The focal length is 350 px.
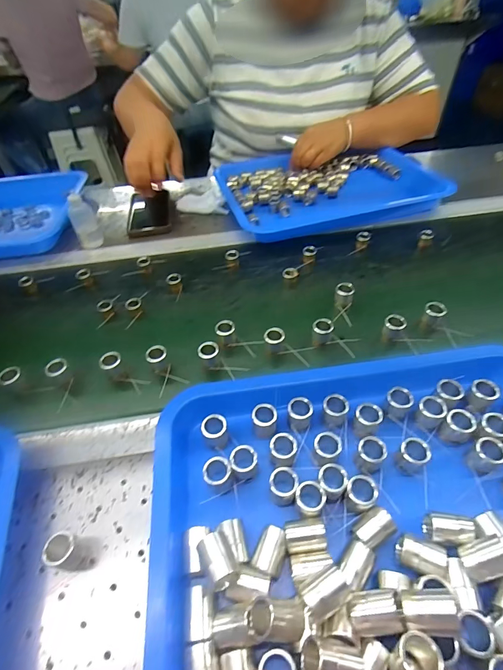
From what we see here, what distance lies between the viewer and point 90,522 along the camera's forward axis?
29.8 cm

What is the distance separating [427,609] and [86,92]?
7.233 feet

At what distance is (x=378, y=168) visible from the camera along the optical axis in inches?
28.20

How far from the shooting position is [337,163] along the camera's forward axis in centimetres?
72.7

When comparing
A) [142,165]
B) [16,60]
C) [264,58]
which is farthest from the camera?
[16,60]

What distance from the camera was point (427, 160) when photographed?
2.343 meters

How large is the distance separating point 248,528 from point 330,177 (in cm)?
63.3

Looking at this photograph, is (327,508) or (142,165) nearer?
(327,508)

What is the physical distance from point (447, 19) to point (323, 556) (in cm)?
278.9

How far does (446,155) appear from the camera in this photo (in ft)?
7.360

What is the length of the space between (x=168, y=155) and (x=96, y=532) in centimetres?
52.0

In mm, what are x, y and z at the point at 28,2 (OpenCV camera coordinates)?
(-911, -1360, 1422)

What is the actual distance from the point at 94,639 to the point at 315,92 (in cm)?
89.7

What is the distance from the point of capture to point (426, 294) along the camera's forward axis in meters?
0.477

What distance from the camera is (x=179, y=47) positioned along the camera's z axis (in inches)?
27.11

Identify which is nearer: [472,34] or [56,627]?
[56,627]

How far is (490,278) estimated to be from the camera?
50.3cm

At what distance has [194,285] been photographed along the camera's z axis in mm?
507

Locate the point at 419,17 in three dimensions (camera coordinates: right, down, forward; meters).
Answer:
(0.942, -1.778, 1.946)

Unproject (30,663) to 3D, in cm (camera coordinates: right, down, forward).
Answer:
(-15.4, 22.9, 24.3)

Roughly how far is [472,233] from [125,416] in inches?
23.02

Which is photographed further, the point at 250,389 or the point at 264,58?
the point at 264,58

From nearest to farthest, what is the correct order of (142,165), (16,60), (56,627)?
(56,627) → (142,165) → (16,60)
